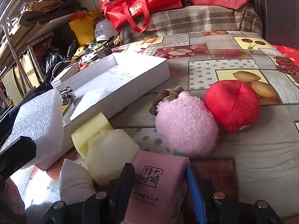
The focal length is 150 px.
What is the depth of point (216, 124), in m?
0.14
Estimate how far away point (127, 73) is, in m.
0.35
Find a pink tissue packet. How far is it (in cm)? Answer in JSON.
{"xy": [156, 192], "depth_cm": 10.2}
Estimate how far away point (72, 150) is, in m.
0.21
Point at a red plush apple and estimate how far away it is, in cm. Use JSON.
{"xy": [232, 105], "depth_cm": 13.5}
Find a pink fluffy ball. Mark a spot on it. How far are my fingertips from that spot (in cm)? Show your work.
Where the fingertips would meet: at (161, 170), depth ≈ 12.9 cm
Pink fluffy ball: at (186, 125), depth ≈ 13.8 cm
Ahead = object depth - fingertip depth = 13.8 - 12.9 = 0.9 cm
Right of the fingertips ≈ 2.3 cm
Down from the fingertips ≈ -3.9 cm
Distance = √(ahead² + right² + down²) = √(0.9² + 2.3² + (-3.9)²) = 4.6 cm
